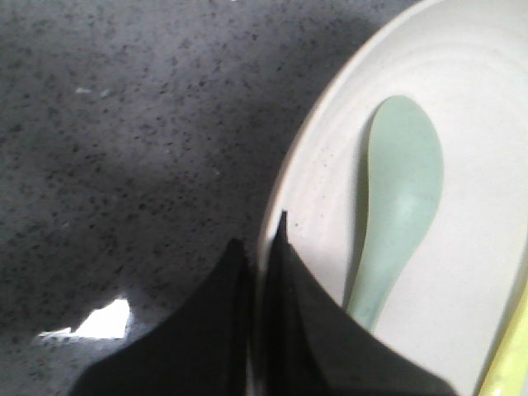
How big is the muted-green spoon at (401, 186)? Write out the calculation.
True size ≈ 8.7 cm
Endpoints: (388, 293), (412, 101)
Size in the image = √((412 − 388)² + (293 − 101)²) = 193 px
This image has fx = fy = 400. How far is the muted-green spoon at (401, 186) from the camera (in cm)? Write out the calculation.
Distance = focal length × true size ÷ size in the image = 400 × 8.7 ÷ 193 = 18.0 cm
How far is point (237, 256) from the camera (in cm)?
11.0
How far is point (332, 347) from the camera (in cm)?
6.8
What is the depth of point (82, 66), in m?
0.166
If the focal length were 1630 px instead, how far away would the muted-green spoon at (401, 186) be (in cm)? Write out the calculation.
Distance = focal length × true size ÷ size in the image = 1630 × 8.7 ÷ 193 = 73.5 cm
